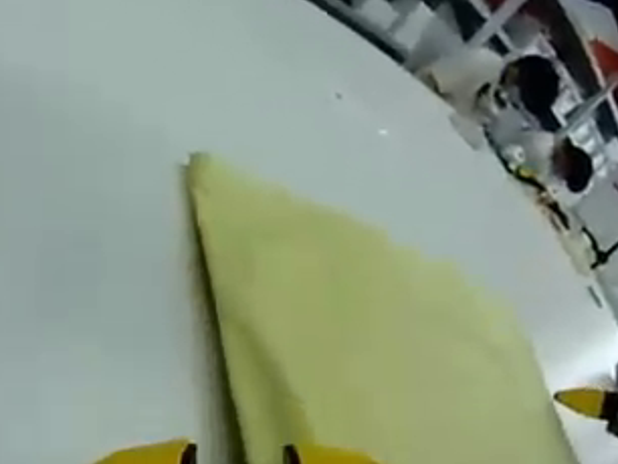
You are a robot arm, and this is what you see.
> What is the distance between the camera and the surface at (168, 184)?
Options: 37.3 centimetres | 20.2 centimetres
20.2 centimetres
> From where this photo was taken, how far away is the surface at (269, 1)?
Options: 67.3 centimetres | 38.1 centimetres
67.3 centimetres
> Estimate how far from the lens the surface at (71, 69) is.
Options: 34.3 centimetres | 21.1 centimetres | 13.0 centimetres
21.1 centimetres
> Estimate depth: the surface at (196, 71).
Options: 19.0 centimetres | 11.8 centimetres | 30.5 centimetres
30.5 centimetres
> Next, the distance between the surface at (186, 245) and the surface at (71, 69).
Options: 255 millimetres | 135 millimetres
135 millimetres
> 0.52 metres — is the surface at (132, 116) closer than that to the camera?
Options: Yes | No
Yes
